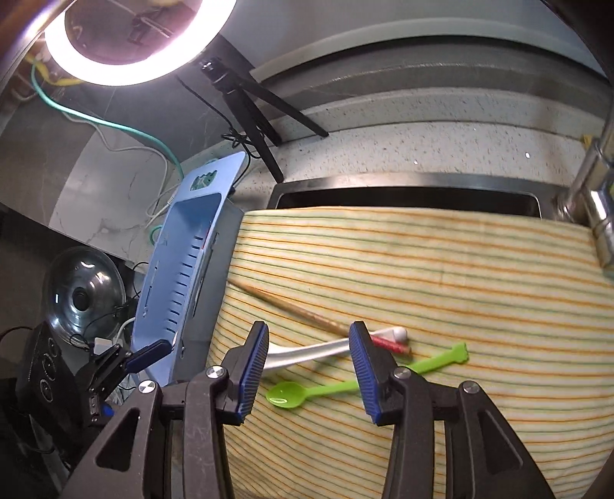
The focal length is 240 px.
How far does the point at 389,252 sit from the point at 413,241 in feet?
0.075

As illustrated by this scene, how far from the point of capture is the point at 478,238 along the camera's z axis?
0.148 m

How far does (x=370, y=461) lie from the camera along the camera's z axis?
13.6cm

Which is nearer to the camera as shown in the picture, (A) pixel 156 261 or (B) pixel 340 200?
(B) pixel 340 200

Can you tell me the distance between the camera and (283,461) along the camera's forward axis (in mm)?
169

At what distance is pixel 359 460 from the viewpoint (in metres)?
0.140

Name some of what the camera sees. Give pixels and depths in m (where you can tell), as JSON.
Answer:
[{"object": "white spoon", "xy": [307, 351], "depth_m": 0.179}, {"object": "basket", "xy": [184, 261], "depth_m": 0.380}, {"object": "chrome tap", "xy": [591, 180]}, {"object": "glass pot lid", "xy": [83, 292]}]

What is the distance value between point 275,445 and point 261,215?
0.829 feet

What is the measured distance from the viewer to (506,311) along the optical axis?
12.2cm

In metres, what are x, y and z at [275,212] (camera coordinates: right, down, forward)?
(-0.038, -0.062, 0.263)

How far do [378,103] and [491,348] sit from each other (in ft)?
0.972

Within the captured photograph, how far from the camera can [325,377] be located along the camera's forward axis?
0.182m

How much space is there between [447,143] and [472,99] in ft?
0.243

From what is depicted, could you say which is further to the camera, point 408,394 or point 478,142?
point 478,142

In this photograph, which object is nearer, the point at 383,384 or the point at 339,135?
the point at 383,384

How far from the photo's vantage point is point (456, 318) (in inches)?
5.61

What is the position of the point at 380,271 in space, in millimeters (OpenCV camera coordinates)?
(58, 4, 186)

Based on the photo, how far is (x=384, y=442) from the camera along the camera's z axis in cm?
13.7
